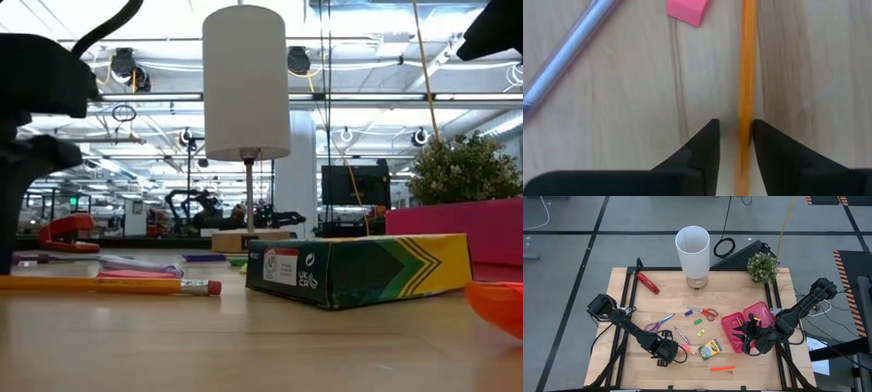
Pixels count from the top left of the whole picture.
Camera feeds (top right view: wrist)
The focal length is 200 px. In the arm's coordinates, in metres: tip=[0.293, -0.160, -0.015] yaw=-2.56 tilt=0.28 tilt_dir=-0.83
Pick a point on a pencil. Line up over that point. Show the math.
Pencil: pixel (746, 73)
Spot straight below the gripper: (738, 129)
Offset right in the picture ≈ 0.004 m
Offset up in the picture ≈ 0.030 m
Picture right, in the arm's axes = (cos(yaw), sin(yaw)) = (cos(-2.56), sin(-2.56)) = (-0.836, -0.549)
Picture up, in the arm's axes = (-sin(yaw), cos(yaw)) = (0.549, -0.836)
Move = offset right × picture right + offset up × picture up = 0.004 × (-0.836, -0.549) + 0.030 × (0.549, -0.836) = (0.013, -0.027) m
New position = tip + move = (0.293, -0.160) + (0.013, -0.027) = (0.306, -0.187) m
Length of the move = √(0.013² + (-0.027)²) = 0.030 m
Lined up before moving (within 0.02 m)? 0.030 ≥ 0.02, so no
